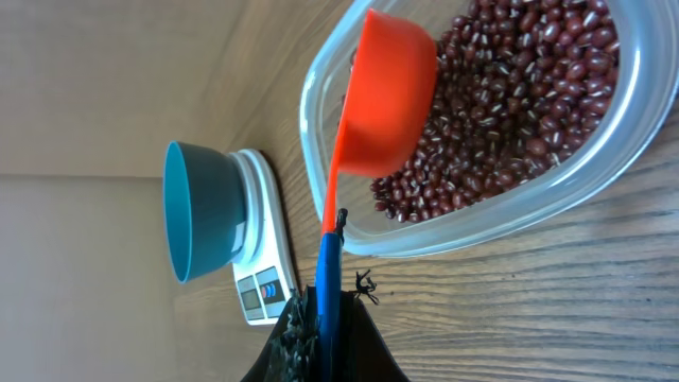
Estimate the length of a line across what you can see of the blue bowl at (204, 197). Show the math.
True span ≈ 14.0 cm
Edges: (204, 148), (204, 274)
Span in pixels = 274 − 148 = 126 px
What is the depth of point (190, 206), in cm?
33.7
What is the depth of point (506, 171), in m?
0.155
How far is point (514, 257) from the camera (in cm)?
18.3
